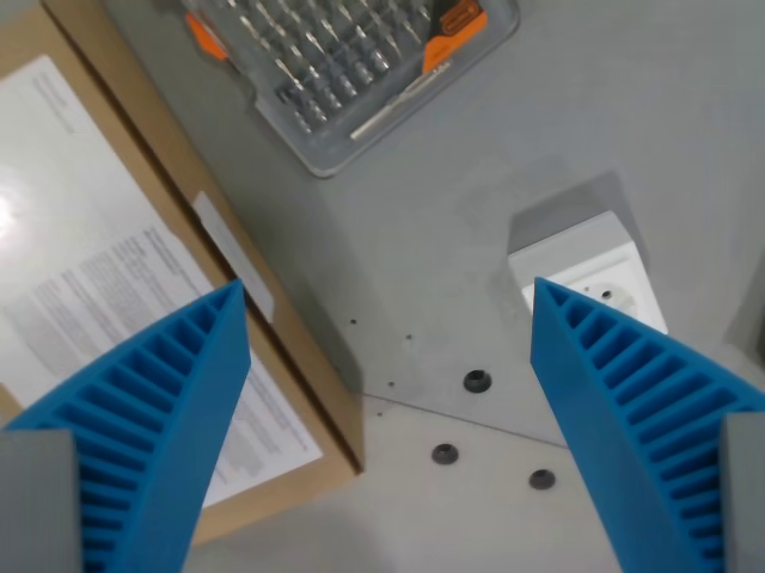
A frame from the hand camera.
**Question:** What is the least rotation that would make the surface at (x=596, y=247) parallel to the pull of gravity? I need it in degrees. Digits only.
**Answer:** 1

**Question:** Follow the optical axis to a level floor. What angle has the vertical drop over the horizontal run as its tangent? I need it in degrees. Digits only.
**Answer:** 64

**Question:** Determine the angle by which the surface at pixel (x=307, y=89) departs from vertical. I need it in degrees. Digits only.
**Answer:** 87

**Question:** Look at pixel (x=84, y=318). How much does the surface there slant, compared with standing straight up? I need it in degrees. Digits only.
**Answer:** 89

